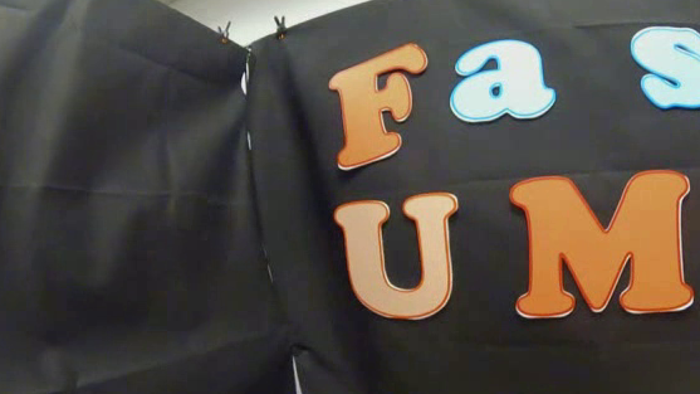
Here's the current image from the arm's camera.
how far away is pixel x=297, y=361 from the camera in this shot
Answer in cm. The camera is 112.3 cm from pixel x=297, y=361.
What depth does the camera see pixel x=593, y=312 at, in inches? It's about 25.2 in away.
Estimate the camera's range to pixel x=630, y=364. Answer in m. Estimated at 0.570 m.
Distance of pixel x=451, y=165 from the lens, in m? I'd say 0.879 m.
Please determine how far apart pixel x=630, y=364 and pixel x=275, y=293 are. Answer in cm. About 94.9 cm, straight-line.
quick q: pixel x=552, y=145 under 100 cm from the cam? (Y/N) Y.
